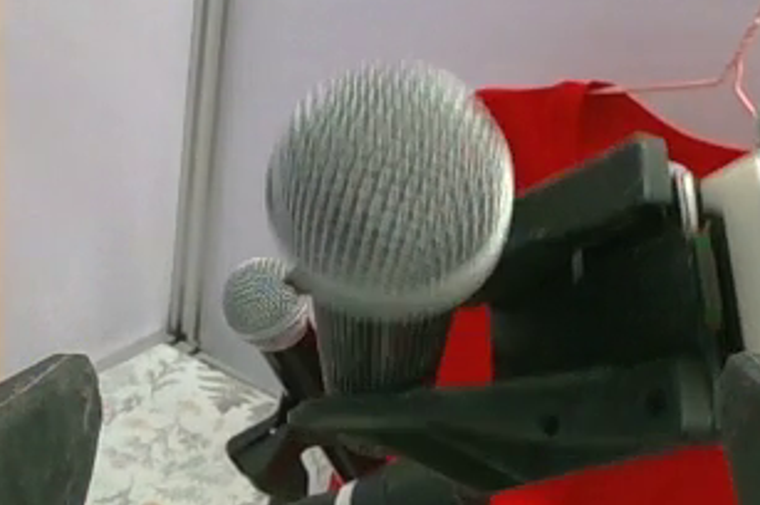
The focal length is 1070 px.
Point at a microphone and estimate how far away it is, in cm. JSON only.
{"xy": [392, 157], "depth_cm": 20.6}
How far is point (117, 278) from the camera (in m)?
1.120
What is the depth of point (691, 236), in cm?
30.1
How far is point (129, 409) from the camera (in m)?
1.037
